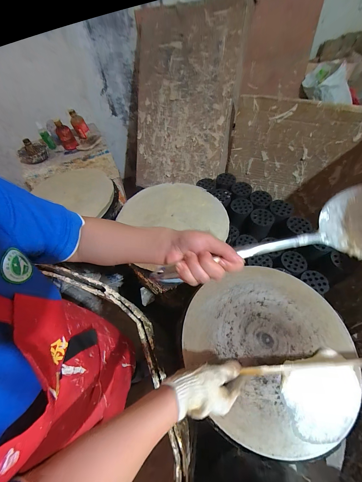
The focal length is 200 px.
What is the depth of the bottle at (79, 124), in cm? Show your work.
Edges: (69, 109), (87, 138)
Actual size ≈ 17.5 cm
Size in the image = √((87 - 69)² + (138 - 109)²) = 34 px
Depth = focal length × actual size / size in the image = 200 × 17.5 / 34 = 102.9 cm
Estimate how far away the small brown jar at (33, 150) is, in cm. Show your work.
Edges: (17, 153), (48, 153)
Actual size ≈ 15.0 cm
Size in the image = 48 - 17 = 31 px
Depth = focal length × actual size / size in the image = 200 × 15.0 / 31 = 96.8 cm
